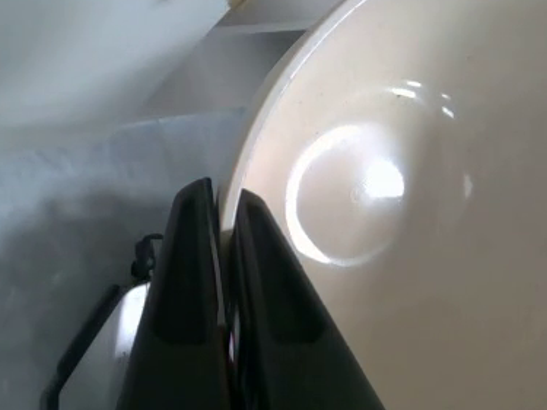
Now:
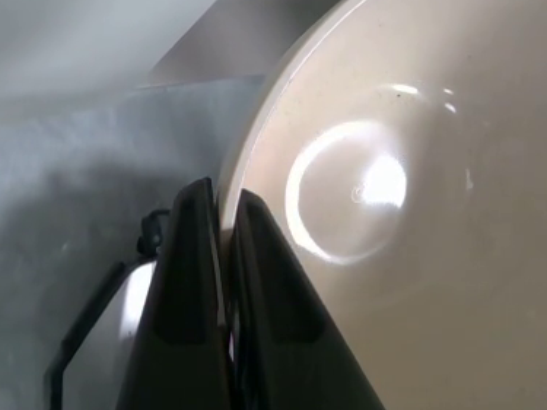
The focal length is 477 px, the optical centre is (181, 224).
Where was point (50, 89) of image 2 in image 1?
[48, 120]
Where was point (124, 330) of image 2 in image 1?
[119, 350]
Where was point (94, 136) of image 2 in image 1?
[89, 166]
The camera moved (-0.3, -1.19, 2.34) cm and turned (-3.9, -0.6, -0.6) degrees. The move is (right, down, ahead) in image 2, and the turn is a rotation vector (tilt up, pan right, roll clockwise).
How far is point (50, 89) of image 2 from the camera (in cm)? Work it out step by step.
Same point in image 1: (48, 120)
Lens distortion: small
With the camera's turn undone = (48, 120) rotated by (3.9, 0.6, 0.6) degrees = (52, 84)
Shift in y = 84 - 89 = -5 px, too small to triangulate
Depth ≈ 47.5 cm
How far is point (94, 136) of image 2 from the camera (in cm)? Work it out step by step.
Same point in image 1: (89, 166)
Lens distortion: small
With the camera's turn undone = (89, 166) rotated by (3.9, 0.6, 0.6) degrees = (94, 132)
Shift in y = 132 - 136 = -4 px, too small to triangulate
Depth ≈ 76.3 cm
